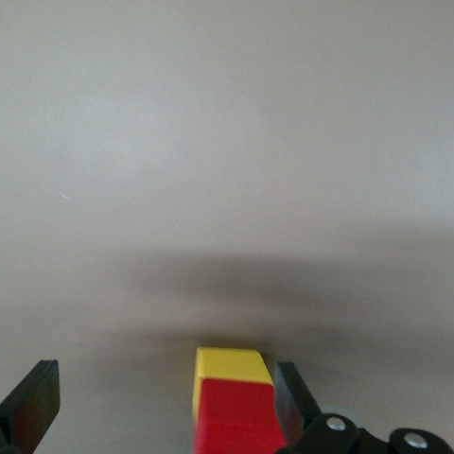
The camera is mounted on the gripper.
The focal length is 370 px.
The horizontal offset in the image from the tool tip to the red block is 1.5 inches right.
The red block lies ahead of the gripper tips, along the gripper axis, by 1.6 inches.
